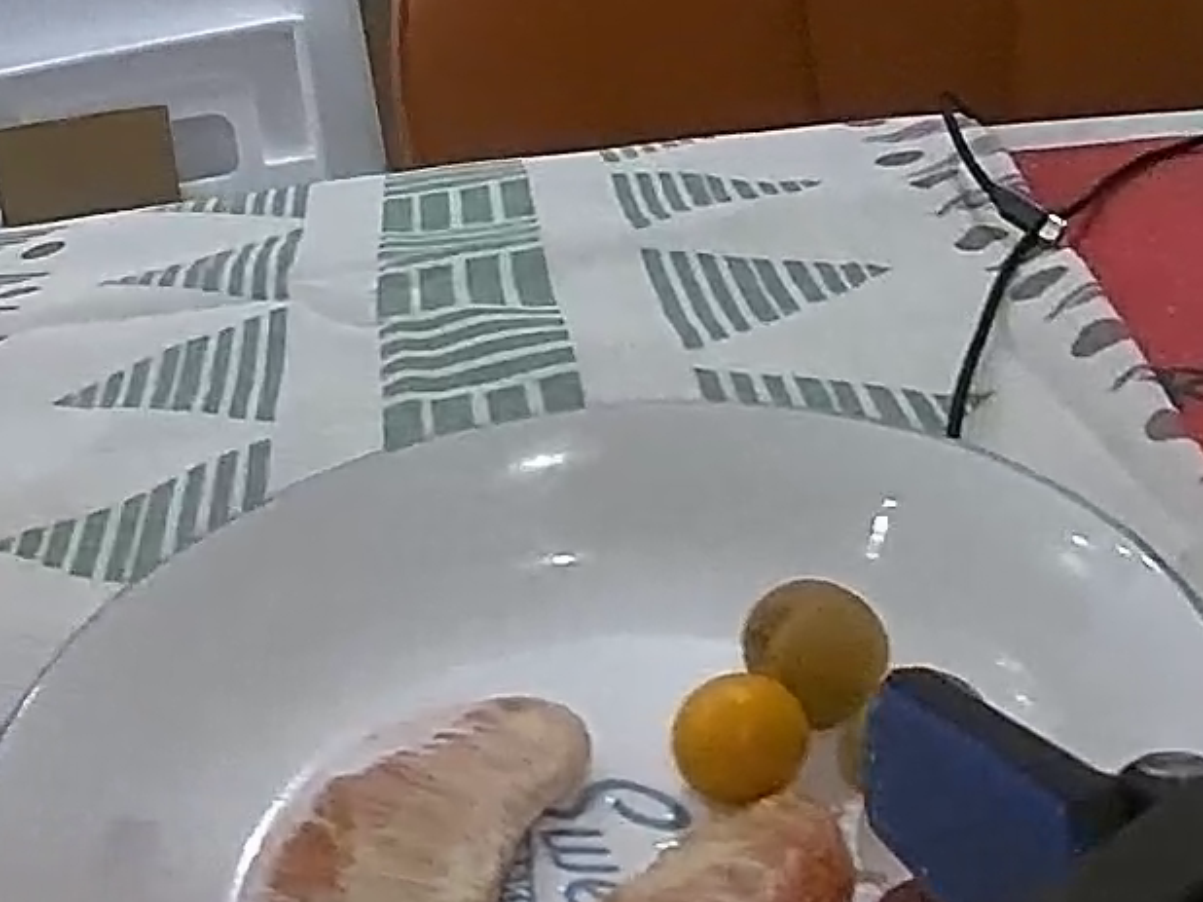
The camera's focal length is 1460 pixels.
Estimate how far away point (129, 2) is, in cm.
176.8
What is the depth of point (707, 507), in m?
0.29
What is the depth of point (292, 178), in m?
1.82
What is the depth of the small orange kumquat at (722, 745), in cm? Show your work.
Actual size ≈ 2.3 cm
Edges: (677, 766), (803, 710)
Apparent size = √((803 − 677)² + (766 − 710)²) = 138 px
Depth = focal length × actual size ÷ apparent size = 1460 × 2.3 ÷ 138 = 24.3 cm
